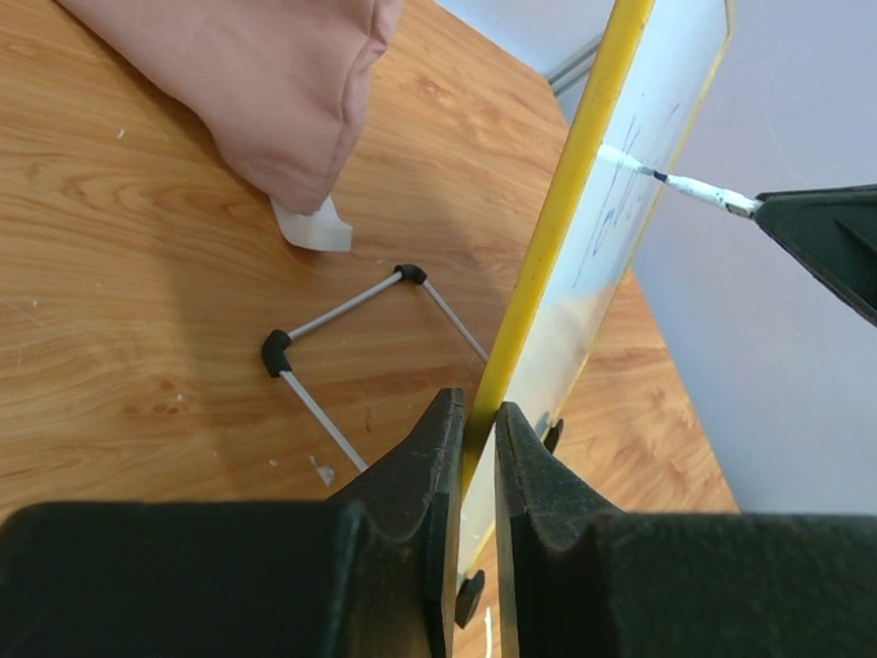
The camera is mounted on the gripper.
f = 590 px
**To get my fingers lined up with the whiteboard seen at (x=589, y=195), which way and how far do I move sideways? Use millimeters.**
23 mm to the right

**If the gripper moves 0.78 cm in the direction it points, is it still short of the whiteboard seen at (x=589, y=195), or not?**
yes

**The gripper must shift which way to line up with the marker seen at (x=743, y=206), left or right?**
right

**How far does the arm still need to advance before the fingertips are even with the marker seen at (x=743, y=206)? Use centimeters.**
about 15.0 cm

